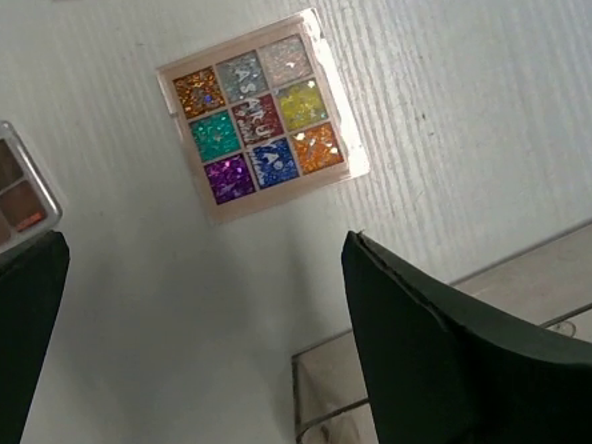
- width of the square multicoloured glitter palette @ (259, 106) in scene (centimeters): 7
